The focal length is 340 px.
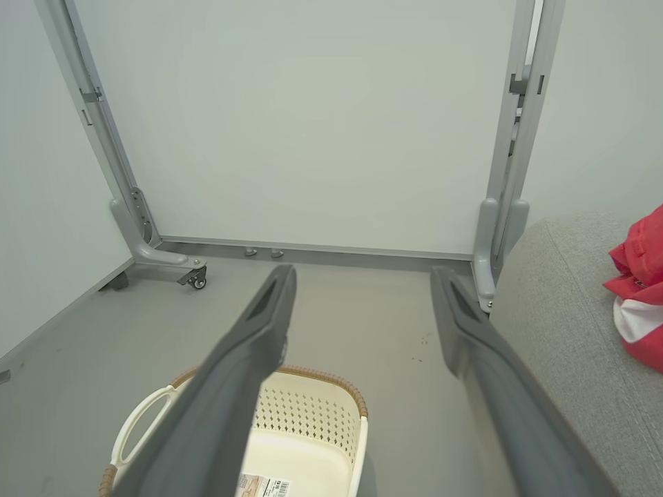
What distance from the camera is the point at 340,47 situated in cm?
68.9

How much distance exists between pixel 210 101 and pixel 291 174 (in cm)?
25.4

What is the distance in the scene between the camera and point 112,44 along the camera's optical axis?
0.791 metres

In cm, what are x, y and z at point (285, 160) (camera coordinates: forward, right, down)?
(84.9, -11.3, -21.9)

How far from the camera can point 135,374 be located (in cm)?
72.2

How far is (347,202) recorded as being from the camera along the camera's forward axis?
0.868 m

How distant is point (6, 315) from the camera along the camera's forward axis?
26.35 inches

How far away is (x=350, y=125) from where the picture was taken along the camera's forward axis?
0.766 metres

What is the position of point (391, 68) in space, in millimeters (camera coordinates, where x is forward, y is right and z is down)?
(688, 123, -371)

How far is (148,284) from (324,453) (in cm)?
73.1

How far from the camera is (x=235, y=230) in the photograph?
99.6cm

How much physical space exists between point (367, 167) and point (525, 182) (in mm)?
360

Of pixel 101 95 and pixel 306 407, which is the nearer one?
pixel 306 407

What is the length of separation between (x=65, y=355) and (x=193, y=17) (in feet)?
2.630

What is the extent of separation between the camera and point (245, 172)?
2.923 feet

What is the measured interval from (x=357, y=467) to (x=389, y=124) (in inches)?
25.51

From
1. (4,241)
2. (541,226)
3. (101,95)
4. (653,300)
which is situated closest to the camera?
(653,300)

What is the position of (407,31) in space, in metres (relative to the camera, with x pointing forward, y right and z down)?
(0.647, 0.149, -0.425)

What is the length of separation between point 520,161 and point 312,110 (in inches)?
18.70

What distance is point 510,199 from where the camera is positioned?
76.1cm

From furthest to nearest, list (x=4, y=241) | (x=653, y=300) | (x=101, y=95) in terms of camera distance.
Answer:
(x=101, y=95) > (x=4, y=241) > (x=653, y=300)

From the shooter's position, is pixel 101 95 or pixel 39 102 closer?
pixel 39 102
